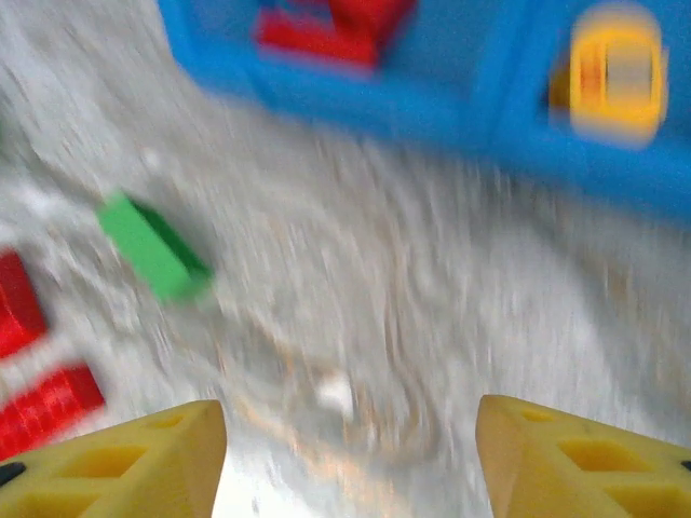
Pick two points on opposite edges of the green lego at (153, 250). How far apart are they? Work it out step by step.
Real size ≈ 7.0 cm
Edges: (107, 198), (195, 297)
Apparent size = sqrt((195 - 107)^2 + (297 - 198)^2) = 132 px
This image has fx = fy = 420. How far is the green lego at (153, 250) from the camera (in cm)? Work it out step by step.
Distance = focal length * real size / apparent size = 420 * 7.0 / 132 = 22.3 cm
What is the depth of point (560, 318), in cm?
21.1
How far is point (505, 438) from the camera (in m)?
0.08
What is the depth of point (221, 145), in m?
0.25
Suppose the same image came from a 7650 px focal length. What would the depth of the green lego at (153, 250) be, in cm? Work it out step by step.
Distance = focal length * real size / apparent size = 7650 * 7.0 / 132 = 405.7 cm
